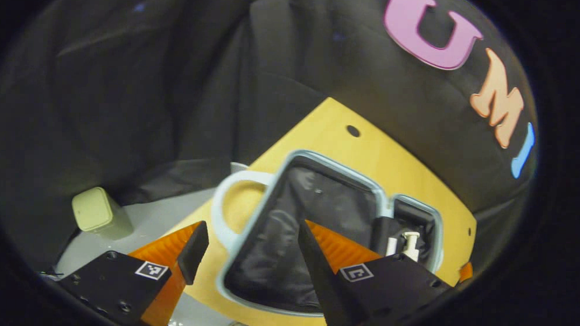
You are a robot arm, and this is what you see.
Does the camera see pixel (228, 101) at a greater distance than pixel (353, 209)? Yes
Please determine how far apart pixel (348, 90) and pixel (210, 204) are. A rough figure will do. My estimate is 62 cm.
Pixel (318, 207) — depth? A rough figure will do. It's 31 cm away.
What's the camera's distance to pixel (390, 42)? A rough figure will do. Somewhere near 40 cm.
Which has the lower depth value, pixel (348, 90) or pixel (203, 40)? Pixel (203, 40) is closer to the camera.
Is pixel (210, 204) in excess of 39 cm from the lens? No
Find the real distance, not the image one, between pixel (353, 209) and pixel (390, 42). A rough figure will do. I'd say 54 cm.
